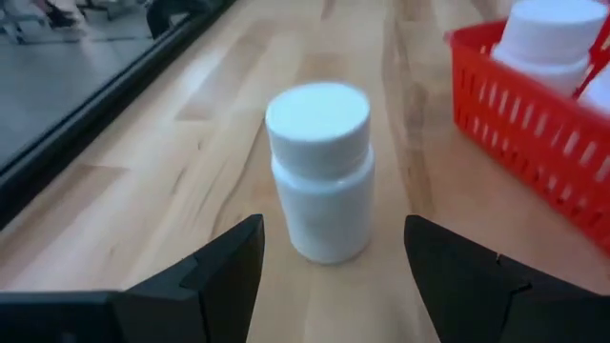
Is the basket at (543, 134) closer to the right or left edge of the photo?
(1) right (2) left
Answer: 1
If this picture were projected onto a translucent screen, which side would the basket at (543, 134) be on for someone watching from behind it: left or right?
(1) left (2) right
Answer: 1
